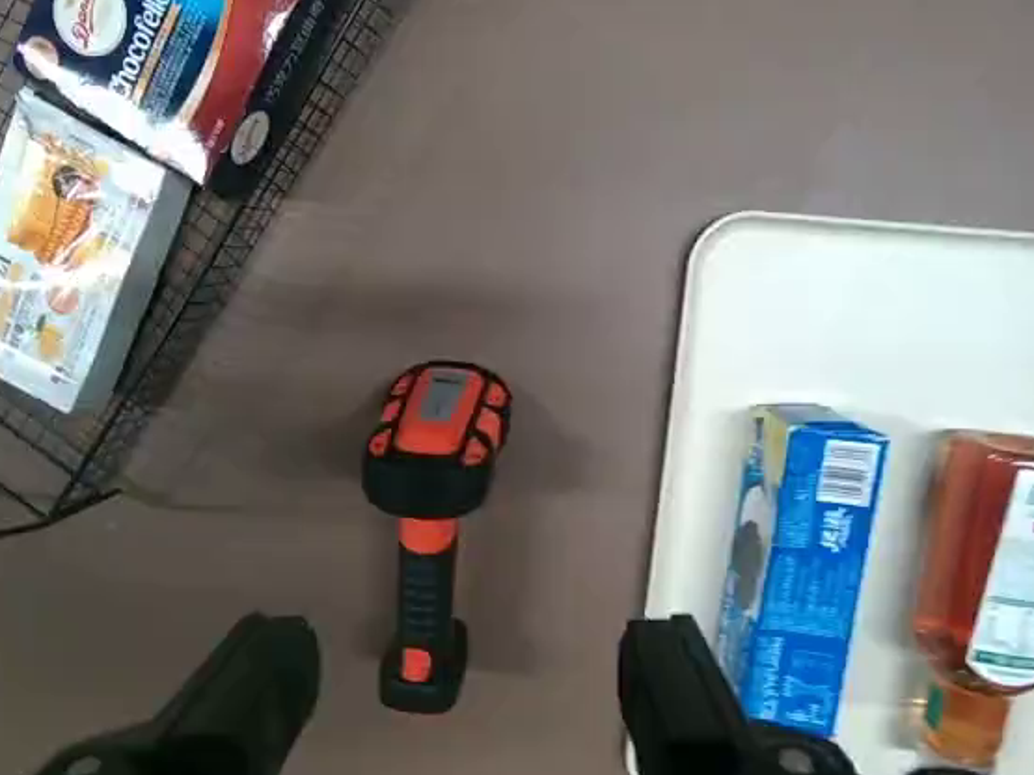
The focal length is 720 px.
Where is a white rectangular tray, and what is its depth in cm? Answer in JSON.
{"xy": [913, 328], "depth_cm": 41.0}
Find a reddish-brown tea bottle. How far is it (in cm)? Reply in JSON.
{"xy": [1008, 496], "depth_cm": 36.6}
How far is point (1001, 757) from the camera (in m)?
0.452
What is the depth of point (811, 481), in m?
0.377
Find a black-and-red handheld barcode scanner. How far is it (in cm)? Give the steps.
Pixel: (438, 440)
Endpoints: (389, 704), (451, 361)
Apparent size = sqrt((451 - 389)^2 + (704 - 361)^2) = 349 px
Physical size: about 19.8 cm
Distance = focal length * physical size / apparent size = 720 * 19.8 / 349 = 40.8 cm
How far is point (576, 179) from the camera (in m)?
0.413
